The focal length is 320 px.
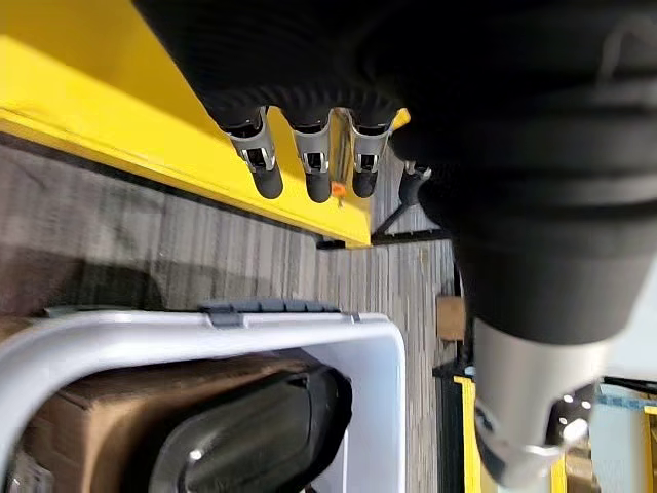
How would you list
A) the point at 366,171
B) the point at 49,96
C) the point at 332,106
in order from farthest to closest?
1. the point at 49,96
2. the point at 366,171
3. the point at 332,106

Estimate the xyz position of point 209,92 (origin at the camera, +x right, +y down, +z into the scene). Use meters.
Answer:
(-0.032, -0.044, 0.082)

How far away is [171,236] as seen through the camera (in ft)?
1.827

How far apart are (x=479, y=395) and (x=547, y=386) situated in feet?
0.054

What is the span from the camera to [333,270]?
91.6 centimetres

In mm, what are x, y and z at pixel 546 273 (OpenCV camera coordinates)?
(35, 1, 53)

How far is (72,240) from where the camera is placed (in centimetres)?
44.7

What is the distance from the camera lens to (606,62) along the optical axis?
0.133ft

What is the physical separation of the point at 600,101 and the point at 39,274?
563 mm

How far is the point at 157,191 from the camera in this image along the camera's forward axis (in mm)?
541

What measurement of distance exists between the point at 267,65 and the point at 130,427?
0.264 m

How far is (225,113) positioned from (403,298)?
1204 mm

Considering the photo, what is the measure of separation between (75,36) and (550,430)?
53.2cm

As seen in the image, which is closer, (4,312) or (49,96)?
(49,96)

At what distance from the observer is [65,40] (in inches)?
13.82

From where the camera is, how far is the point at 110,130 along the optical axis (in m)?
0.384

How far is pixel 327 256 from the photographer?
90.2cm

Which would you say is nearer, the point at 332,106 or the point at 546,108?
the point at 546,108

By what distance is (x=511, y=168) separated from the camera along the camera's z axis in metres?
0.050

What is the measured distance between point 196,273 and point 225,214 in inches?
5.29

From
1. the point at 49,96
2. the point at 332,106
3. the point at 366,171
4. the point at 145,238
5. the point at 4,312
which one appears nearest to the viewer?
the point at 332,106

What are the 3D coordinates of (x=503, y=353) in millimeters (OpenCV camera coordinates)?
(34, 18, 65)

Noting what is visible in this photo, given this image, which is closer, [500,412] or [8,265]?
[500,412]
